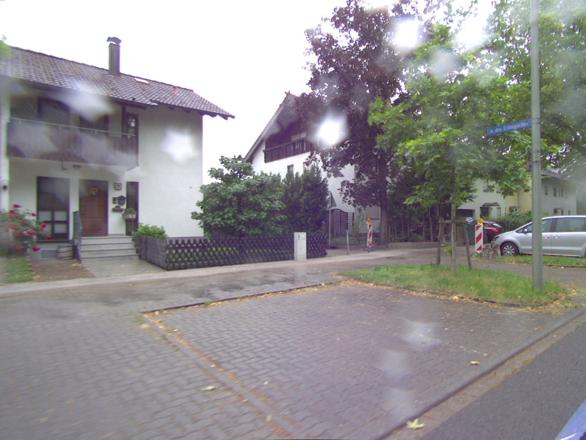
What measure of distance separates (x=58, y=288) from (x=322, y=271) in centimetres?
626

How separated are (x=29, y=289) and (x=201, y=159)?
9.88 metres

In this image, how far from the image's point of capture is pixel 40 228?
444 inches

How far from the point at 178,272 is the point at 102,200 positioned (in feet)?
20.9

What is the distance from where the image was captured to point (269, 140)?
3074cm

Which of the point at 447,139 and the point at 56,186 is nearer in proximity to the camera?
the point at 447,139

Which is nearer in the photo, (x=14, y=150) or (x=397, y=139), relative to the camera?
(x=397, y=139)

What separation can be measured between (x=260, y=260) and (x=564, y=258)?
33.3ft

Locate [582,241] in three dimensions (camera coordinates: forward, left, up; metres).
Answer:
(12.41, -10.25, -0.74)

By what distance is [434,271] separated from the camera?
27.4 ft

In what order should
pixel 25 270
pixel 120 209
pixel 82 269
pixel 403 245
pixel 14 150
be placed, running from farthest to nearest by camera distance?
pixel 403 245
pixel 120 209
pixel 14 150
pixel 82 269
pixel 25 270

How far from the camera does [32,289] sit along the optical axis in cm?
779

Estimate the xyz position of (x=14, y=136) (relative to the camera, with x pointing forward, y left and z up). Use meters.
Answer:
(11.56, 8.55, 2.47)

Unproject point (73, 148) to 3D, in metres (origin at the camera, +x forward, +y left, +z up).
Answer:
(12.46, 7.33, 2.29)

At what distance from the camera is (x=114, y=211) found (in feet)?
47.5

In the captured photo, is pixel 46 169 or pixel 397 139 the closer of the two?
pixel 397 139

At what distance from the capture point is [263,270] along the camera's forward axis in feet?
34.4

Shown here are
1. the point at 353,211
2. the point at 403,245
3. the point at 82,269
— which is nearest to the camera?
the point at 82,269

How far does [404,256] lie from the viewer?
14067 mm

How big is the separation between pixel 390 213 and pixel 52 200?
15.0 meters

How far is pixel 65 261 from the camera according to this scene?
1241cm

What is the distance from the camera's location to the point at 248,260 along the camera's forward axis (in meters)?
12.3

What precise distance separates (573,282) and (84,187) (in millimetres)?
15679
